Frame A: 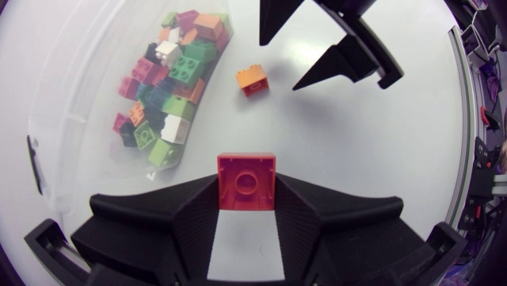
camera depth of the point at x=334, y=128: 0.198m.
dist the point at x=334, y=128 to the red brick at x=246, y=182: 0.148m.
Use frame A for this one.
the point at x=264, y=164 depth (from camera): 0.098m.
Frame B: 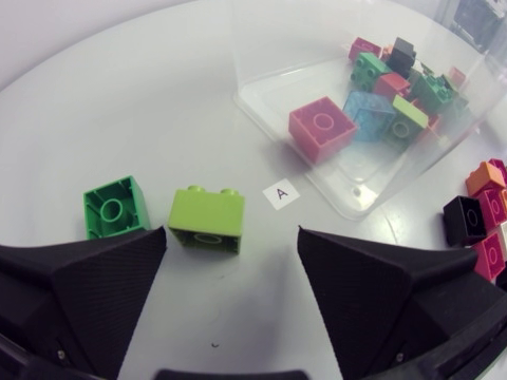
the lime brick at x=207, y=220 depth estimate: 0.099m.
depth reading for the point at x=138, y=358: 0.091m.
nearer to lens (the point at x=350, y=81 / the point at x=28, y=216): The point at x=28, y=216.
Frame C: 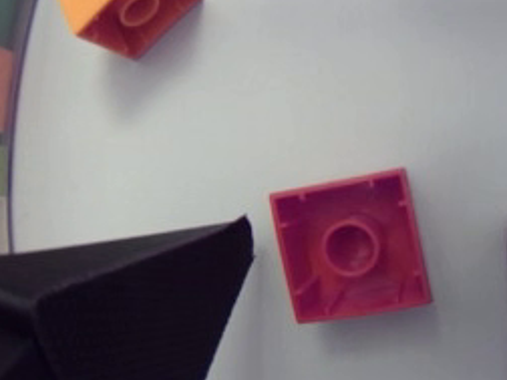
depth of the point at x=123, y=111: 0.147m.
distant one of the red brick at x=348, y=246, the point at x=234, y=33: The point at x=234, y=33.
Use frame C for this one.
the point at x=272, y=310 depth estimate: 0.131m.
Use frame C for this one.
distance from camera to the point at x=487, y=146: 0.107m.
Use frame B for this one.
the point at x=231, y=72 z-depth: 0.199m.
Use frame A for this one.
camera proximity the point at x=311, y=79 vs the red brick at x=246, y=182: The red brick at x=246, y=182.
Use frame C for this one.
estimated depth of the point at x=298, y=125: 0.125m.
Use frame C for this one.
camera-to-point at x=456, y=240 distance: 0.112m.
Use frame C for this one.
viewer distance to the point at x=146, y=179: 0.144m.
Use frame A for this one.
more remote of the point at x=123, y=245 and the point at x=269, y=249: The point at x=269, y=249.
